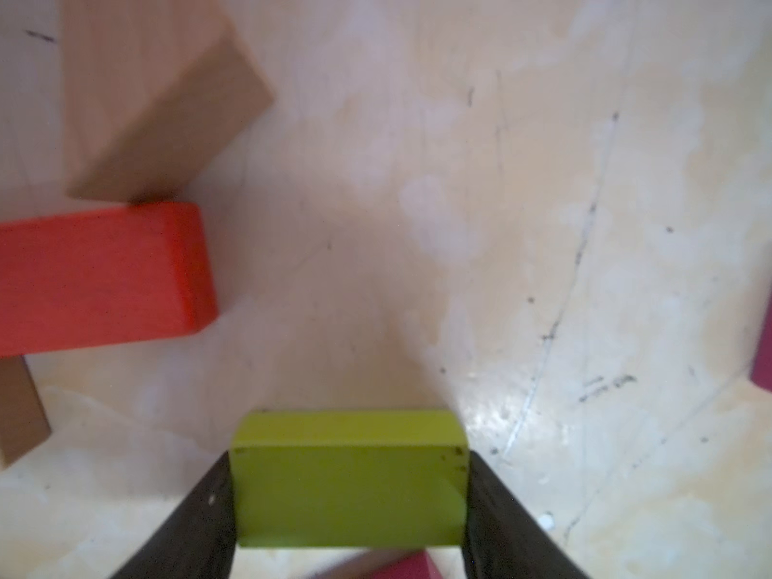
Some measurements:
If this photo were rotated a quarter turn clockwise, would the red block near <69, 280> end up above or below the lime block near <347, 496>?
above
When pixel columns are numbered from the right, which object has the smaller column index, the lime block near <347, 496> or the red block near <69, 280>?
the lime block
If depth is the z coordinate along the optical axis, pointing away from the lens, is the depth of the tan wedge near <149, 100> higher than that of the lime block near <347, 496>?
no
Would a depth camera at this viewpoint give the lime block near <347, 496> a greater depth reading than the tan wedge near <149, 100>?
yes
